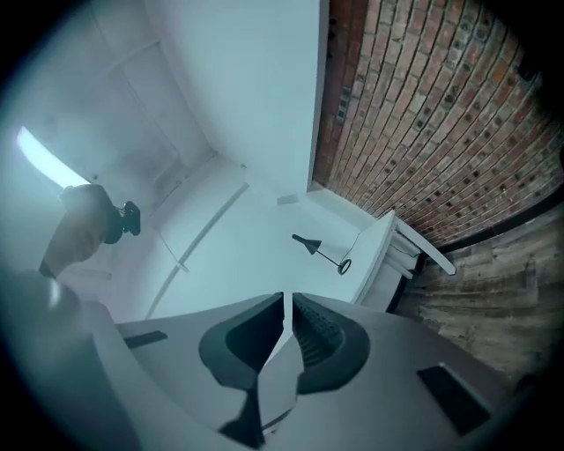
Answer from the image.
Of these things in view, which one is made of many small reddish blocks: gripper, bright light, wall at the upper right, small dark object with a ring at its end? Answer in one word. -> Wall
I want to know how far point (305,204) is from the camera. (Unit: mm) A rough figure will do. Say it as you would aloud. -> one thousand three hundred twelve millimetres
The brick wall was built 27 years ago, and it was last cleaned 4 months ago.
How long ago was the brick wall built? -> 27 years ago
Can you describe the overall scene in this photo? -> This is a wide, fisheye-style view of an indoor space with dark corners. White surfaces fill the middle and left, while a brick wall and a worn, wood-like surface are on the right. Part of a pale gripper with dark pads is in the foreground, and a bright light shows at the left.
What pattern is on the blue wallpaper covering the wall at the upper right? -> That wall isn't covered in blue wallpaper; it's reddish brick.
